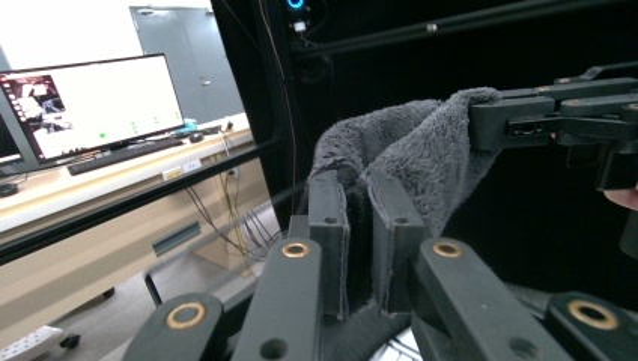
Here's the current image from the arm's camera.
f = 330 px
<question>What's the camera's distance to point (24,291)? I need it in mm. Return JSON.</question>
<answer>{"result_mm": 1048}</answer>
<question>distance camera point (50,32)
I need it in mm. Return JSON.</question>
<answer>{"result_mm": 2887}</answer>
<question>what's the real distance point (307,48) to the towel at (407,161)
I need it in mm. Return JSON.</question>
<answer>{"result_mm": 1262}</answer>
